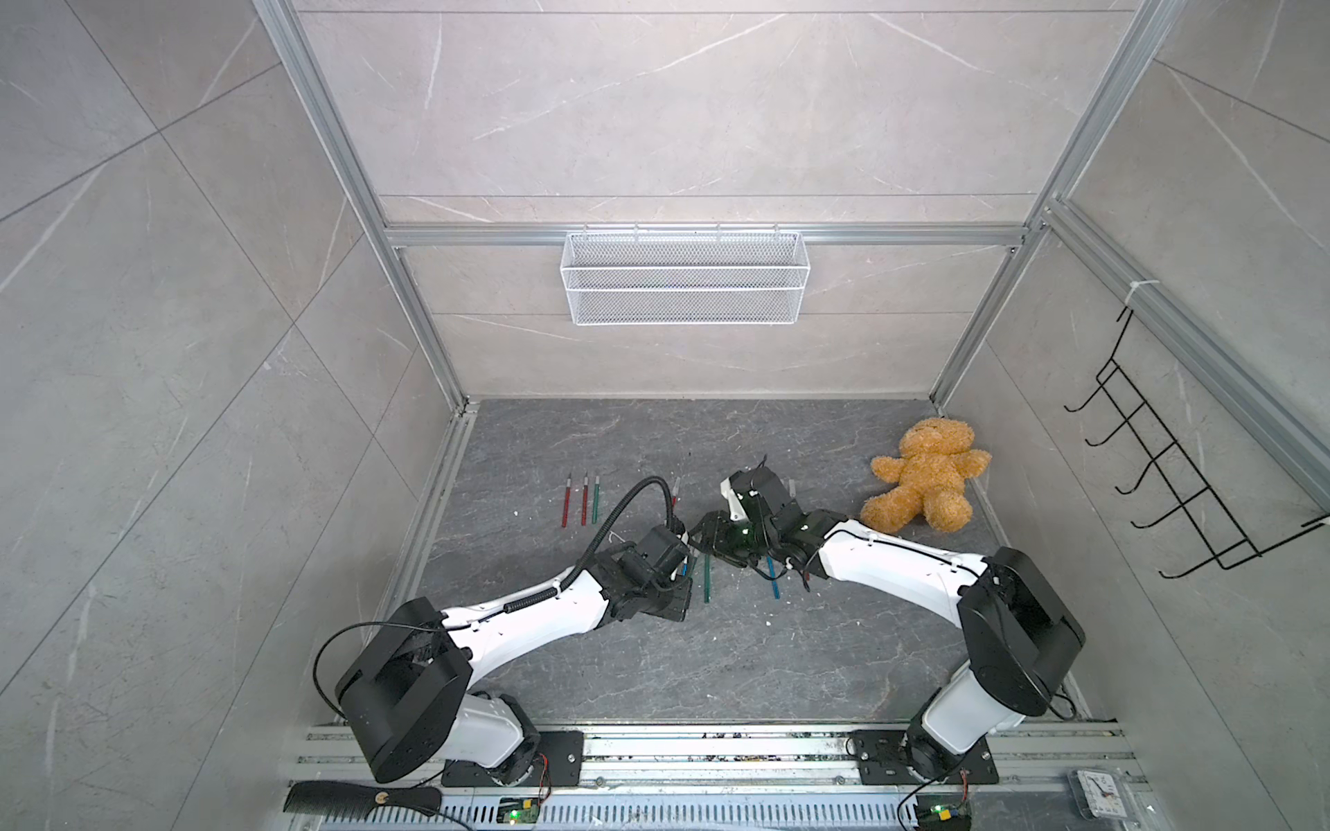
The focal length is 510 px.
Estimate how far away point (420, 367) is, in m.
1.118
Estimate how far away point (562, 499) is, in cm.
105.1
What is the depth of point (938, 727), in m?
0.627
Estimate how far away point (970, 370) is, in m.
1.177
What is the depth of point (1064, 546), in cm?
91.4
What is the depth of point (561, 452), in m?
1.129
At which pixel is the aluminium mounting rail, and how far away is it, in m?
(630, 778), 0.743 m
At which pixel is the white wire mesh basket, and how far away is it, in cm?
(607, 286), 89.6 cm
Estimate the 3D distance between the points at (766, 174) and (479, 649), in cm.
83.6
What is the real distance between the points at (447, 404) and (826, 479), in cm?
91.5
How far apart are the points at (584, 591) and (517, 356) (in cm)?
74.3
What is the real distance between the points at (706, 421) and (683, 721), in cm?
63.3
